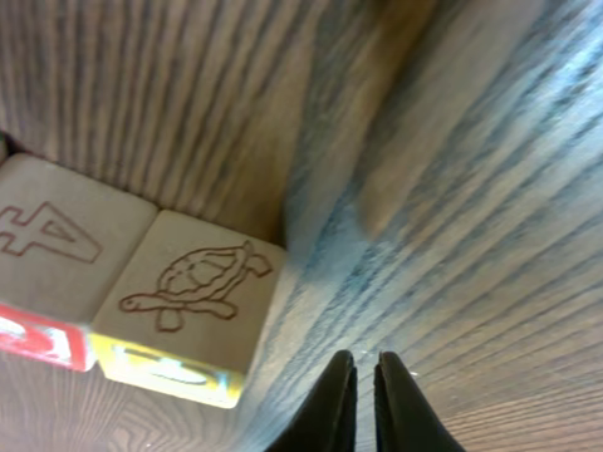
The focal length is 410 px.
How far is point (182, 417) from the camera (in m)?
0.236
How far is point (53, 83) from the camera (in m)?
0.070
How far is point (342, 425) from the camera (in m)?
0.070
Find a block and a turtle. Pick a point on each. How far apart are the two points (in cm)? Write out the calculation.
Block: at (55, 227), depth ≈ 7.7 cm
Turtle: at (204, 275), depth ≈ 8.4 cm
Gap across the image ≈ 2.8 cm
Depth gap = 8.4 − 7.7 = 0.7 cm
Distance = √(gap across the image² + depth gap²) = √(2.8² + 0.7²) = 2.9 cm
